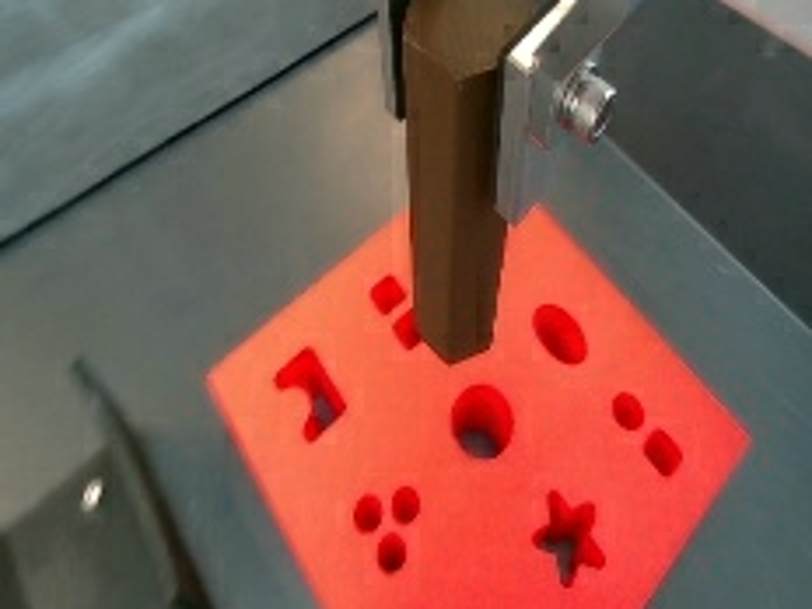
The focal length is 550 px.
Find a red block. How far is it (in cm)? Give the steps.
Location: (428, 505)
Endpoints: (319, 598), (645, 322)
Span in pixels = √((645 - 319)² + (598 - 322)²) = 427 px
Real span ≈ 22.6 cm
Depth = focal length · real span / span in pixels = 550 · 22.6 / 427 = 29.1 cm
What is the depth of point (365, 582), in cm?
27.2
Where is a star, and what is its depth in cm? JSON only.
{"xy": [568, 537], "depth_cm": 31.4}
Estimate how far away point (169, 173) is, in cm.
45.4
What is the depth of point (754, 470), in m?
0.36
